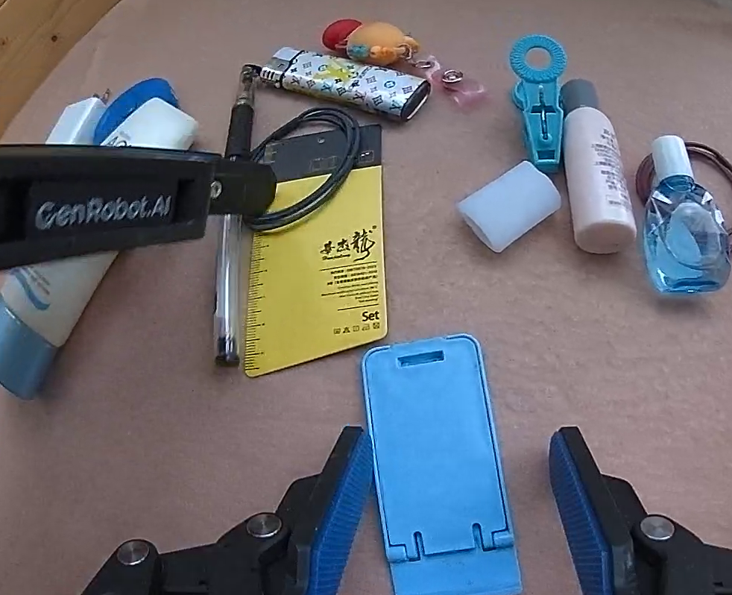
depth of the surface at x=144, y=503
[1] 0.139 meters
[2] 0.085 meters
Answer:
1
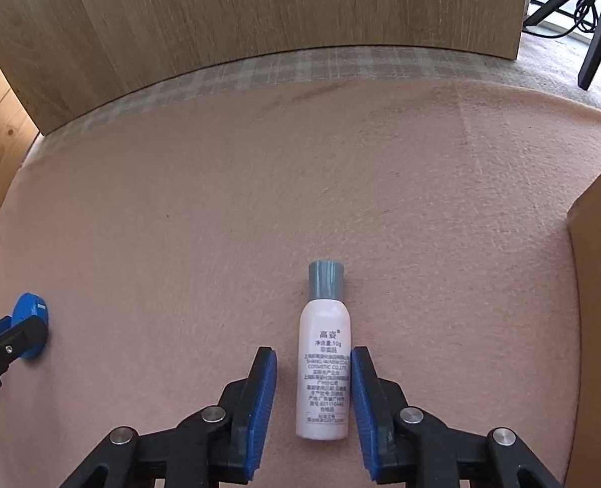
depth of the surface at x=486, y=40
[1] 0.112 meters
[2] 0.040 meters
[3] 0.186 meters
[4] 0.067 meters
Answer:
3
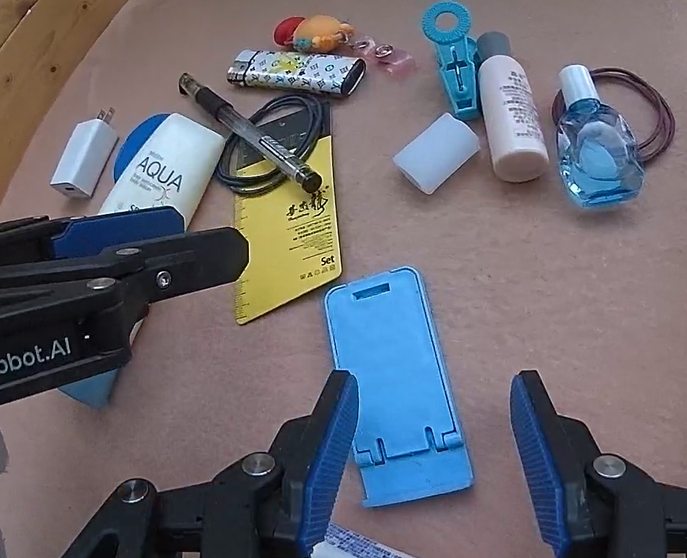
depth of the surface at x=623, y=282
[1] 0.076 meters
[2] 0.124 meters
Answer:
2
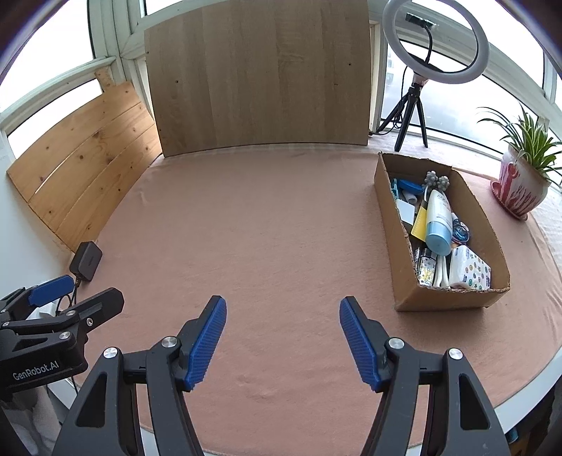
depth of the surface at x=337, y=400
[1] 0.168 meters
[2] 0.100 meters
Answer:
1
